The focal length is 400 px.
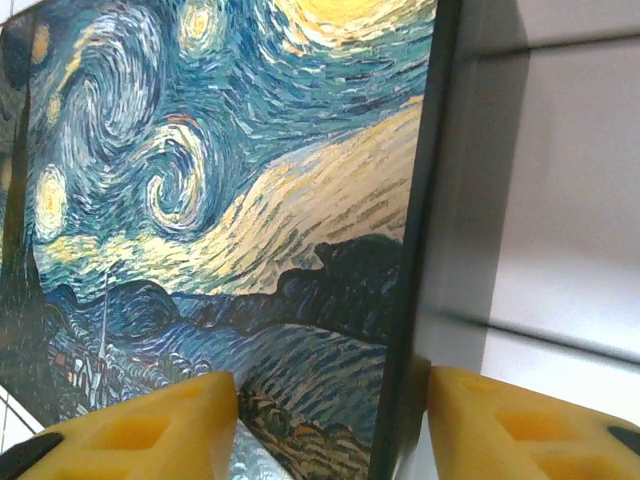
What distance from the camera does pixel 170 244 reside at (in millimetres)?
110

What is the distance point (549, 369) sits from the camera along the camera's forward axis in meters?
0.132

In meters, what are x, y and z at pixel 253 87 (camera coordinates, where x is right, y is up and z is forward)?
(-0.016, 0.038, 0.094)

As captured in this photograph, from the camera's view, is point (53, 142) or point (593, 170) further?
point (53, 142)

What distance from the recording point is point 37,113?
169 mm

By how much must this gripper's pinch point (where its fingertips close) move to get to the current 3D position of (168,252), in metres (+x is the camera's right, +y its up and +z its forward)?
(-0.045, 0.032, 0.018)

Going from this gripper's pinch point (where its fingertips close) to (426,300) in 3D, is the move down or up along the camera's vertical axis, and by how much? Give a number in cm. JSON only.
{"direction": "up", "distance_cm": 2.4}

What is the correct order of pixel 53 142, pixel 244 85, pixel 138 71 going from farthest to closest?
pixel 53 142 > pixel 138 71 > pixel 244 85

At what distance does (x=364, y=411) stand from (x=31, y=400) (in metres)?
0.154

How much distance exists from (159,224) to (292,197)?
49mm

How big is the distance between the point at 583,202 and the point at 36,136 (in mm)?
215

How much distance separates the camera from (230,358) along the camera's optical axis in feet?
0.311

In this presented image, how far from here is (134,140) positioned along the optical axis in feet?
0.405

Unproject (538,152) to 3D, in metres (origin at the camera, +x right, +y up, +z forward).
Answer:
(0.076, 0.032, 0.136)

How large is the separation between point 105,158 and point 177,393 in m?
0.092

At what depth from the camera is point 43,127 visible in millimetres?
165

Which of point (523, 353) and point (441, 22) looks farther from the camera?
point (523, 353)

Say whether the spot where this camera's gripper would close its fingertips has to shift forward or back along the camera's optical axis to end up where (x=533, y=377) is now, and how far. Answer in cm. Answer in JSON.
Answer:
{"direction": "forward", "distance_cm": 4.1}

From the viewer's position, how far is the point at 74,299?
0.140 metres

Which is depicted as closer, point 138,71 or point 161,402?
point 161,402

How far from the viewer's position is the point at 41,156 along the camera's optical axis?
0.164 metres

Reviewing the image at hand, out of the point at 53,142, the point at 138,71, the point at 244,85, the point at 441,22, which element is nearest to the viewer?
the point at 441,22

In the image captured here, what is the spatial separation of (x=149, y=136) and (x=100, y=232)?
0.039m

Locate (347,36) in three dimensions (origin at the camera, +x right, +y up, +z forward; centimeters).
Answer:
(0.6, 4.2, 7.9)

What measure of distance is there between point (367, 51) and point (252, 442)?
0.287 ft

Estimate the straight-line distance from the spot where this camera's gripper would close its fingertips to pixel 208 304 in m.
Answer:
0.037

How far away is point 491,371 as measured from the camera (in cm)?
14.2
